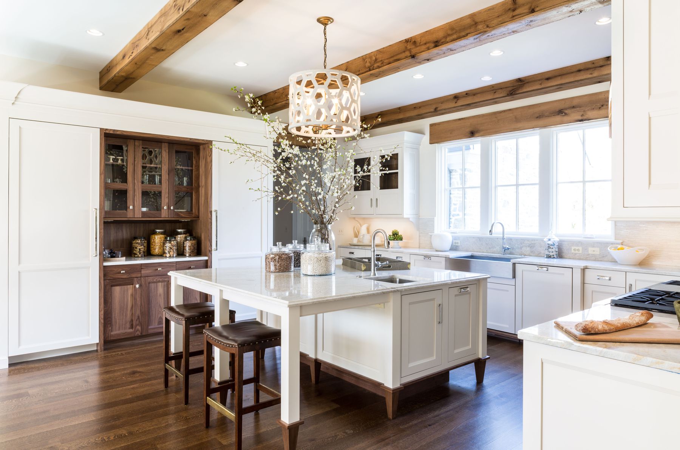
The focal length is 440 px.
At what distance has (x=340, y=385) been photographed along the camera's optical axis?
11.4 feet

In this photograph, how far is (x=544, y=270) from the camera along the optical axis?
4.39 metres

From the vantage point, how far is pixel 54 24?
11.9 ft

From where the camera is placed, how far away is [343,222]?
711cm

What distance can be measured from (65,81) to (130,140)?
2.94ft

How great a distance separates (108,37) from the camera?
3881 mm

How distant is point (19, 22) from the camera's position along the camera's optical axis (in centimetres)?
360

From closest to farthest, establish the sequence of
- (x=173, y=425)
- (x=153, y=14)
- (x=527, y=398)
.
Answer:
1. (x=527, y=398)
2. (x=173, y=425)
3. (x=153, y=14)

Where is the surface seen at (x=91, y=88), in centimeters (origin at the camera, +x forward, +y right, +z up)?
(480, -273, 149)

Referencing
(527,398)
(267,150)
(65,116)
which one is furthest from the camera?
(267,150)

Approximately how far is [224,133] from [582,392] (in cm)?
460

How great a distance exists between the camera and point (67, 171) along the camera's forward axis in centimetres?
421

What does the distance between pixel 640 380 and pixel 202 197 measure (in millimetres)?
4671

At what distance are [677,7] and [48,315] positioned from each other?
5.03 m

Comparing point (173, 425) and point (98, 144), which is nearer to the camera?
point (173, 425)

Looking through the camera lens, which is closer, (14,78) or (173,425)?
(173,425)

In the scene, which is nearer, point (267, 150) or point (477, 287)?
point (477, 287)

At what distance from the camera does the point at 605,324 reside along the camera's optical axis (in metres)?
1.61

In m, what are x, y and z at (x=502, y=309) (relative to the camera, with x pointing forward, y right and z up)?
(4.79, 1.78, -0.92)

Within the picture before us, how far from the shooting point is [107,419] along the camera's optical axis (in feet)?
9.33

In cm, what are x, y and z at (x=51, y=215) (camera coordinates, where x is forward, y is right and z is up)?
(414, -274, 9)

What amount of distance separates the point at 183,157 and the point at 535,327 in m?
4.47

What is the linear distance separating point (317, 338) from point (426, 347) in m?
0.87
